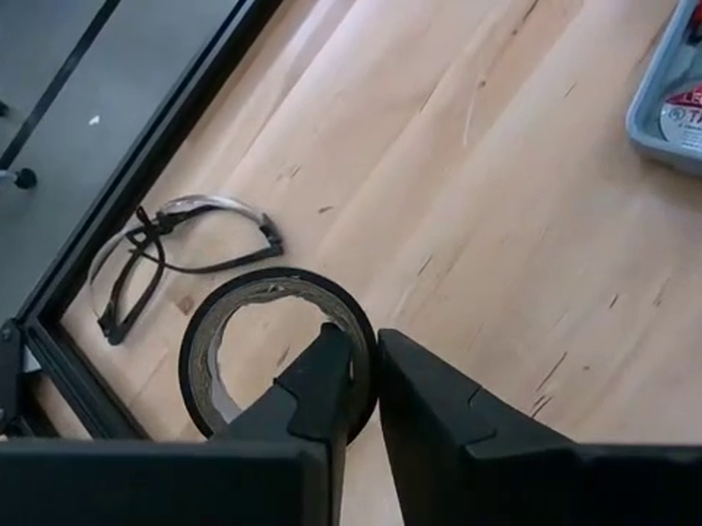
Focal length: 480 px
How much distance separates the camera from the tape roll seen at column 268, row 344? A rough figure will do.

288 mm.

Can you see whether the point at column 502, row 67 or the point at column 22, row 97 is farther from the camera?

The point at column 22, row 97.

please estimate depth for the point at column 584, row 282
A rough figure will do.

242 mm.

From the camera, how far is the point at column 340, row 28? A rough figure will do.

321 mm.

